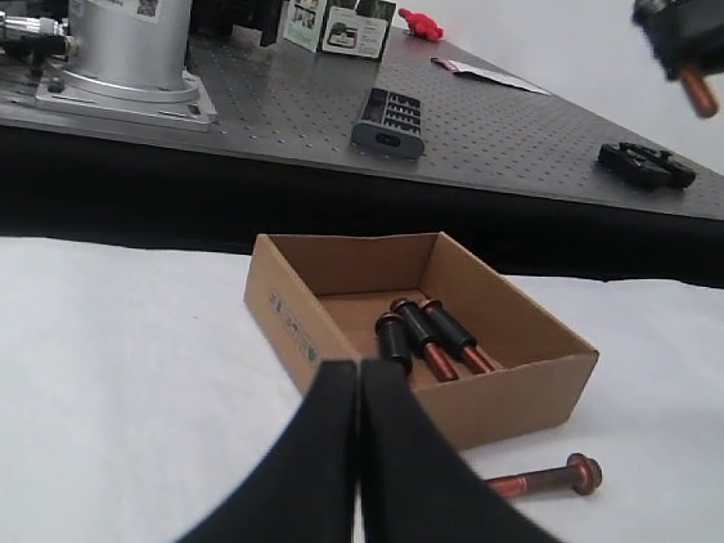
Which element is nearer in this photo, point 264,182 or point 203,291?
point 203,291

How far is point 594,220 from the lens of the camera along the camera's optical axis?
616 millimetres

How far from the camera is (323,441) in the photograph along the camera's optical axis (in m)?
0.088

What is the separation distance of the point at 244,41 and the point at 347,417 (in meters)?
0.843

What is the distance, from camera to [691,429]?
404 millimetres

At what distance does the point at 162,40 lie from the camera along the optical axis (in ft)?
1.559

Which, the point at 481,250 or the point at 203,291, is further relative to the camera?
the point at 481,250

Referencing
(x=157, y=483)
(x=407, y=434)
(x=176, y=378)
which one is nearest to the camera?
(x=407, y=434)

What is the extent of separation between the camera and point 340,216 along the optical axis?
521 mm

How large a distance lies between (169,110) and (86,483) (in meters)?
0.308

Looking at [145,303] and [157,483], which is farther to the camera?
[145,303]

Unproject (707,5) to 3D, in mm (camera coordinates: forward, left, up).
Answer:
(262, -143, 110)

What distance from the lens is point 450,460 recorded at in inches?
3.30

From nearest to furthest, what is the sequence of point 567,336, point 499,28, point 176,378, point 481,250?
point 176,378 < point 567,336 < point 481,250 < point 499,28

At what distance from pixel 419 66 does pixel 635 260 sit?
56.5cm

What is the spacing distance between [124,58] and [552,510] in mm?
412

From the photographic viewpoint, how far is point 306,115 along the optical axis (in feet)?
1.992

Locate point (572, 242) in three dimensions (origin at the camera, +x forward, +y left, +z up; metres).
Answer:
(0.620, -0.204, 0.028)

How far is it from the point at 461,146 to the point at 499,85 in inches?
20.56

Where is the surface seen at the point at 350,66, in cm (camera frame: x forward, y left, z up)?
(90.9, 1.7, 29.9)

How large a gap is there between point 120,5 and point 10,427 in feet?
1.039

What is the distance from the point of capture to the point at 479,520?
70 mm

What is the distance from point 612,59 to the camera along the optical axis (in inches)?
42.13
